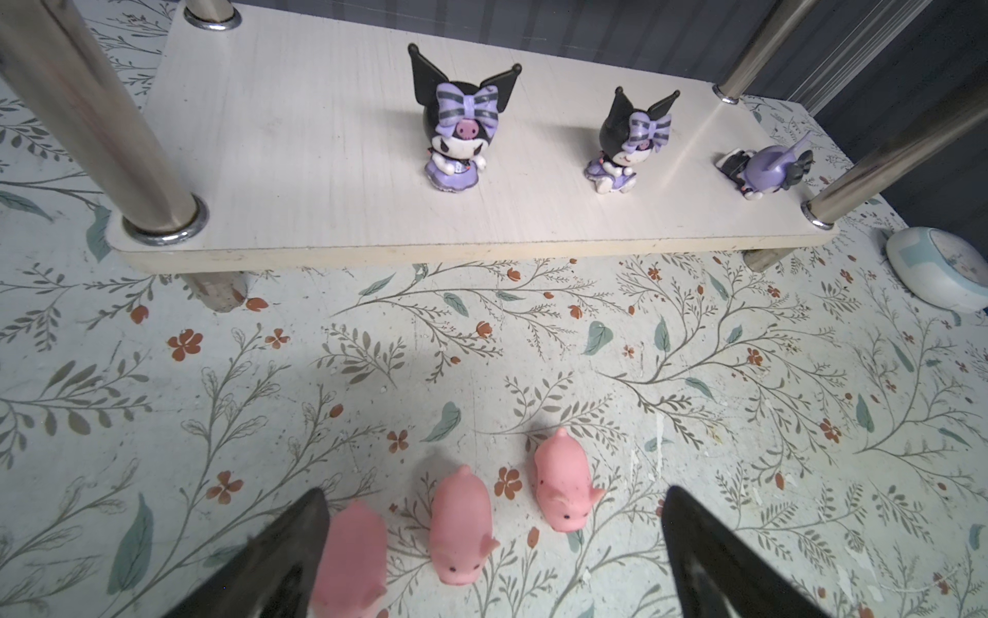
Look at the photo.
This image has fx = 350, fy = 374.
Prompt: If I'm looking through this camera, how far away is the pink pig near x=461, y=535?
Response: Approximately 16.5 centimeters.

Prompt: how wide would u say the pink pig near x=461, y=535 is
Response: Close to 3.0 centimeters.

